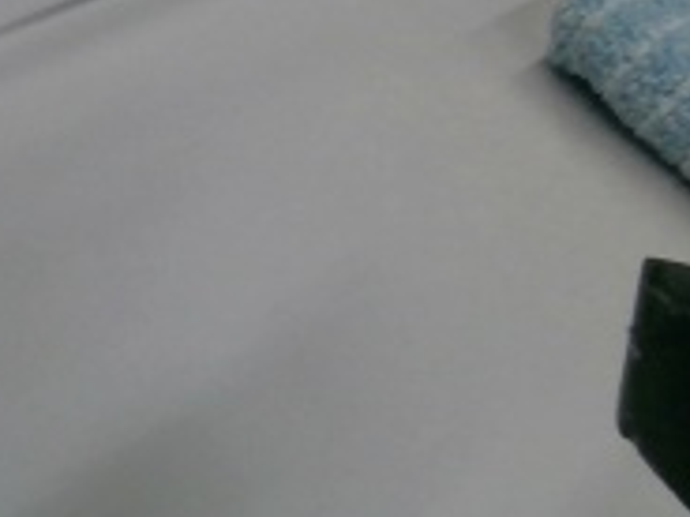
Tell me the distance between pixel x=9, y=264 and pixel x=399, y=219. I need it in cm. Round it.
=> My estimate is 9 cm.
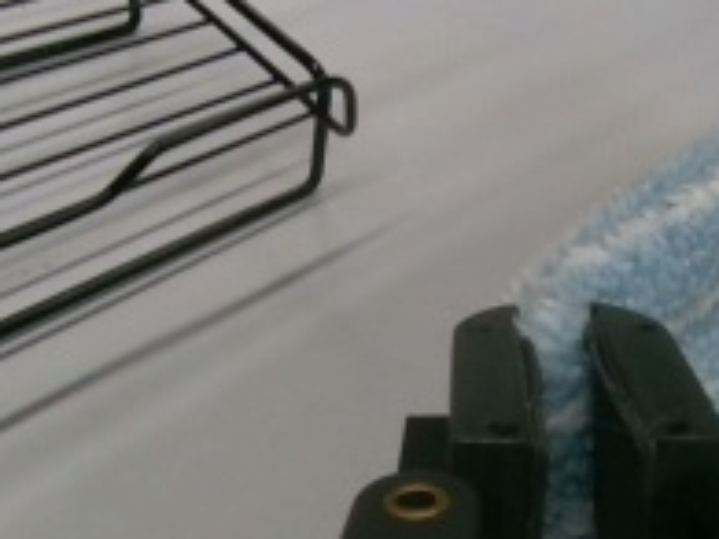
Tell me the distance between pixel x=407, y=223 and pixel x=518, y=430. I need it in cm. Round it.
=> My estimate is 19 cm.
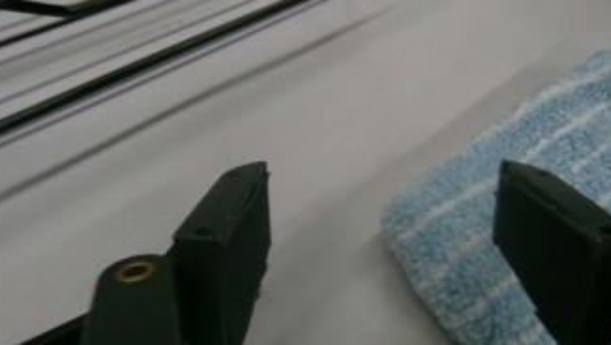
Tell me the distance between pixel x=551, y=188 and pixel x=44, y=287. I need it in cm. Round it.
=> My estimate is 14 cm.
